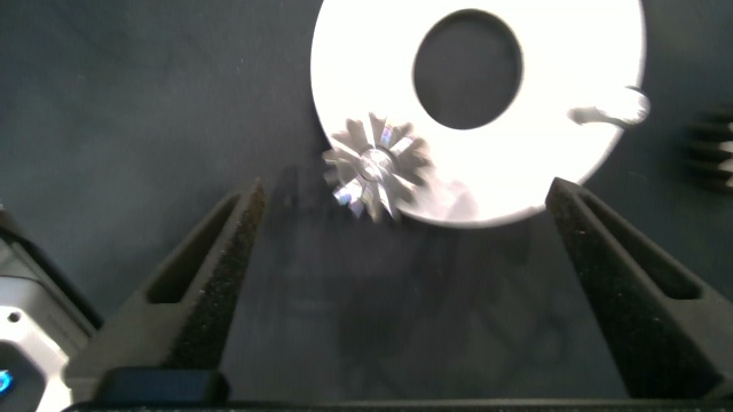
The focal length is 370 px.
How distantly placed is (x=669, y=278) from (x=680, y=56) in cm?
12.6

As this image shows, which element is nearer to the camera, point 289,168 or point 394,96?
point 394,96

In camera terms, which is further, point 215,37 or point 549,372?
point 549,372

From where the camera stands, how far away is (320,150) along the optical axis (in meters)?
0.179

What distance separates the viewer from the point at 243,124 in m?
0.178

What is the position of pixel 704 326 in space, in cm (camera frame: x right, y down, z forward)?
(6.3, 2.3, 7.0)

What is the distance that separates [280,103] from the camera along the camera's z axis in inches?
6.87

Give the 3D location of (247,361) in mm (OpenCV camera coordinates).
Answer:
(-70, 88, 211)

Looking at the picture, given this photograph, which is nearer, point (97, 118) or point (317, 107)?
point (317, 107)

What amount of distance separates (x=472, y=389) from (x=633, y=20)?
0.630 ft

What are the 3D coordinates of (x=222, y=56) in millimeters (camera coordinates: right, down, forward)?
(-69, -69, 171)

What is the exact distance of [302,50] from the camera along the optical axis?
6.62 inches

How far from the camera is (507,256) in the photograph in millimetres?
185

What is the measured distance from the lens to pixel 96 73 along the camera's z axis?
0.582 ft

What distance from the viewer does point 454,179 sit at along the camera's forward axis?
17.0 cm

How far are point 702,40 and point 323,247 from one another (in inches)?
7.48

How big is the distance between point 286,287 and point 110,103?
0.414 ft

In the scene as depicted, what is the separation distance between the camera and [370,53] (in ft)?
0.514

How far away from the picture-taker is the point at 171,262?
87mm

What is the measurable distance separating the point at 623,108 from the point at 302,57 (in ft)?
0.428

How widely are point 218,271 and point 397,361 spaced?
14.5 cm
